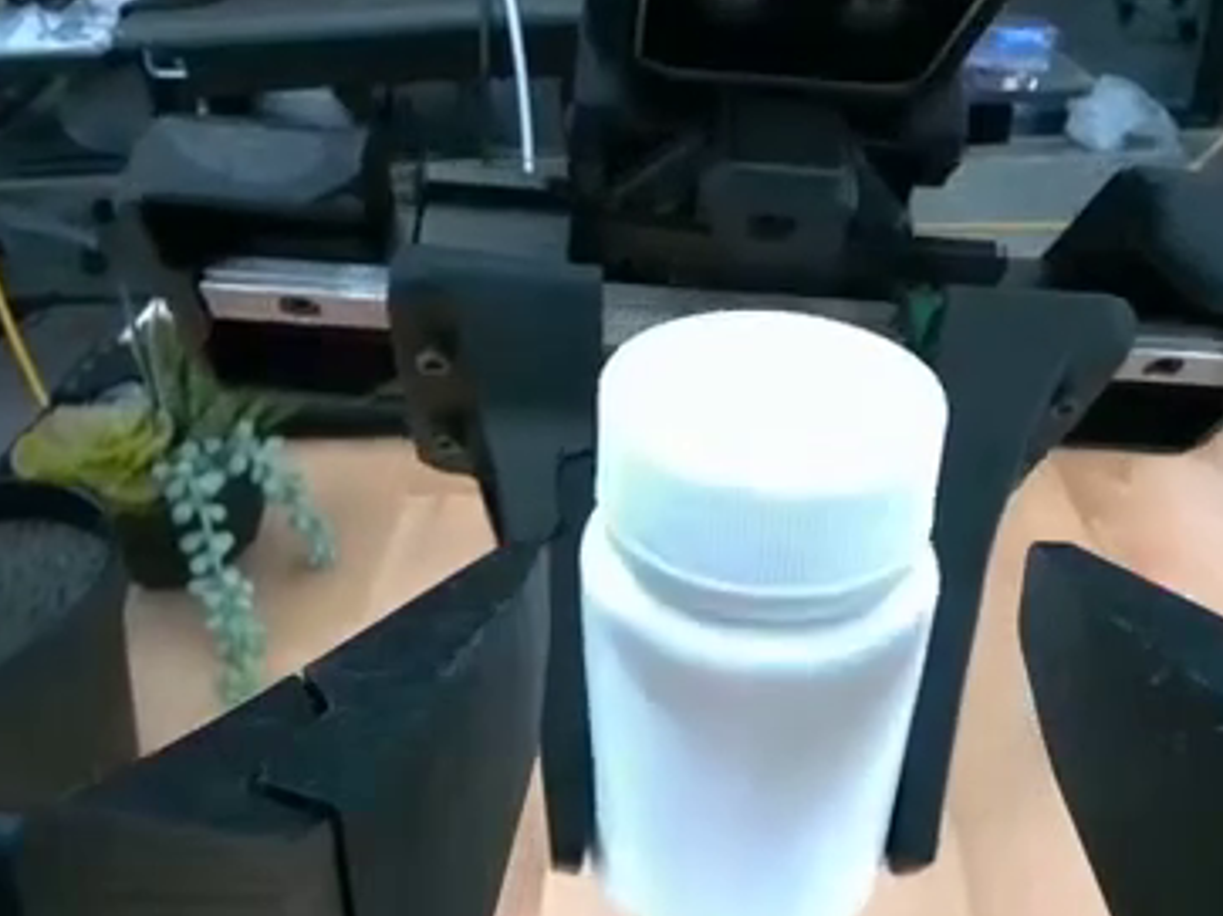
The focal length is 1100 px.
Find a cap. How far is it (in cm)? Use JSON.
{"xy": [768, 410], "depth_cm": 10.9}
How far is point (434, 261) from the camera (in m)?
0.15
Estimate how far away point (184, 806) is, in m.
0.06
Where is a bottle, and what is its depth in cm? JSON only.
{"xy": [755, 556], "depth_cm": 10.4}
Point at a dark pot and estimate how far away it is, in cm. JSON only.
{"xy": [18, 731], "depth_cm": 33.6}
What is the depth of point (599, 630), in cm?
11.9
